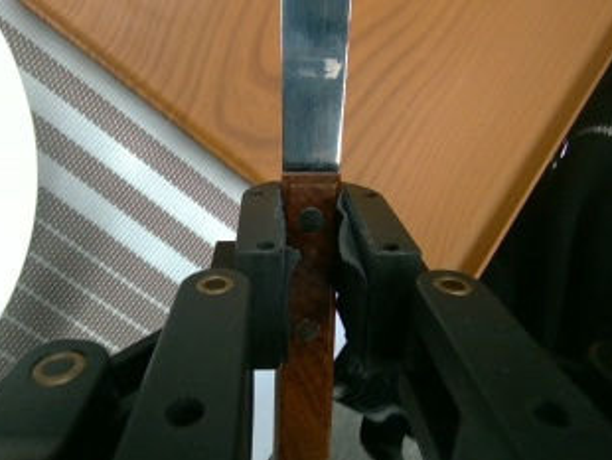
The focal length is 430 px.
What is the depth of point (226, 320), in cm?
6.5
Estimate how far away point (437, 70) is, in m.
0.225
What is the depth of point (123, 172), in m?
0.184
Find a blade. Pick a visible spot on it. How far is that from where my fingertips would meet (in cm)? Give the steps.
Where the fingertips would meet: at (318, 244), depth ≈ 11.2 cm
Blade: at (318, 101), depth ≈ 9.0 cm
Ahead = object depth − fingertip depth = 9.0 − 11.2 = -2.2 cm
Right of the fingertips ≈ -0.2 cm
Down from the fingertips ≈ -3.0 cm
Distance = √(ahead² + right² + down²) = √((-2.2)² + (-0.2)² + (-3.0)²) = 3.7 cm
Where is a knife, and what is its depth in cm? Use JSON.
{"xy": [299, 380], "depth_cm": 10.6}
